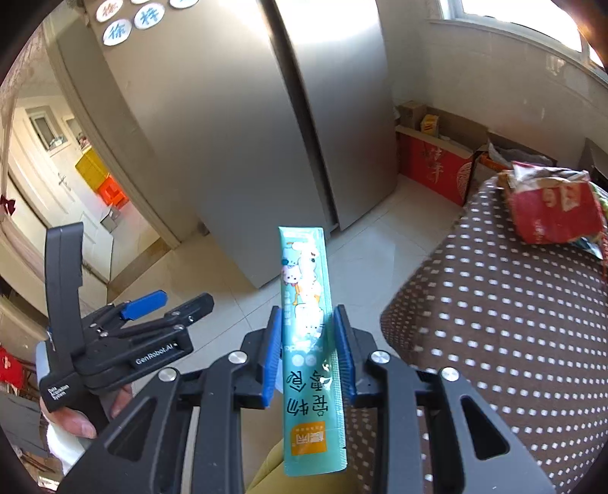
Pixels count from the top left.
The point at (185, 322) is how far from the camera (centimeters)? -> 14.8 centimeters.
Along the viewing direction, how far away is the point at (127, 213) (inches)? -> 80.7 inches.
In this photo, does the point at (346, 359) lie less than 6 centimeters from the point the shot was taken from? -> No.
